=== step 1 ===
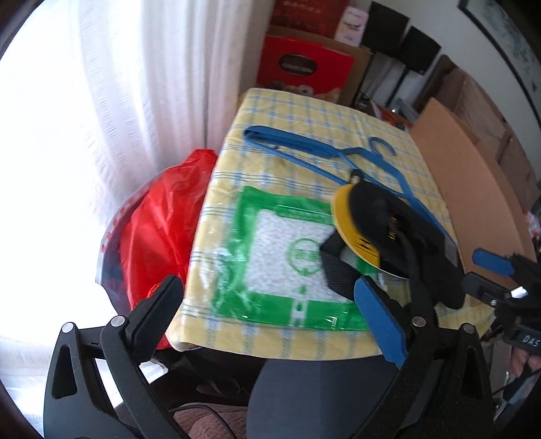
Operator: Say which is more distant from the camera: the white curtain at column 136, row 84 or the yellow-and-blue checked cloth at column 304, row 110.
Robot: yellow-and-blue checked cloth
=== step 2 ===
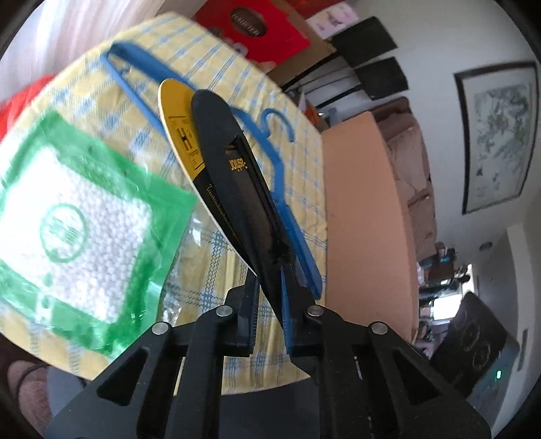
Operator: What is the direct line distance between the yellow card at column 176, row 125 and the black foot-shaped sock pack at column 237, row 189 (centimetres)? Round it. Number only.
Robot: 4
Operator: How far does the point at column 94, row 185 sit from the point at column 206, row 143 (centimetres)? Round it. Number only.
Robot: 7
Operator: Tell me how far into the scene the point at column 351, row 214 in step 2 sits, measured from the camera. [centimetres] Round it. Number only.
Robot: 28
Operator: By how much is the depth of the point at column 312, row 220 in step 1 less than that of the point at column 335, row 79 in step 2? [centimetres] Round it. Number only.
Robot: 68
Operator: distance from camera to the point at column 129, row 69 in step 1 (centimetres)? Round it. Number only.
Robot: 18
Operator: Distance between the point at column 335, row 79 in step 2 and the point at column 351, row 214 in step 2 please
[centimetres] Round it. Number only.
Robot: 96
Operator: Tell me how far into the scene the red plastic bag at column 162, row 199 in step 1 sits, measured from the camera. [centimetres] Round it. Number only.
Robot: 31
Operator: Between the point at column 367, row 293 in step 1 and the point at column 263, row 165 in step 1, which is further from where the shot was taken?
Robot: point at column 263, row 165 in step 1
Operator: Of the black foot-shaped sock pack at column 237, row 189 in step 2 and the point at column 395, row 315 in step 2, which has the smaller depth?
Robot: black foot-shaped sock pack at column 237, row 189 in step 2
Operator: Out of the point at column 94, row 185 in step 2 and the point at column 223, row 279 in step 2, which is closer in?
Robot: point at column 94, row 185 in step 2
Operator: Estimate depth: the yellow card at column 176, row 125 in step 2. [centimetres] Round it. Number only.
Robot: 8
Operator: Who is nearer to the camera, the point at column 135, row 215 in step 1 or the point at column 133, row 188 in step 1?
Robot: point at column 135, row 215 in step 1
